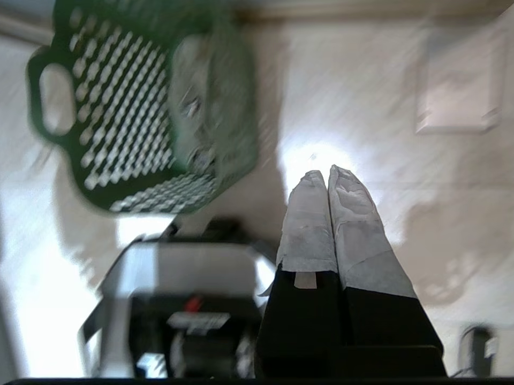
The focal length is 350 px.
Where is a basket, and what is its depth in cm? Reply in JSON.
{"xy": [114, 134], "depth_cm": 66.3}
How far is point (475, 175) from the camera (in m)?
0.76
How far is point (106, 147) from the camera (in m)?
0.65
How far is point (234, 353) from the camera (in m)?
0.68
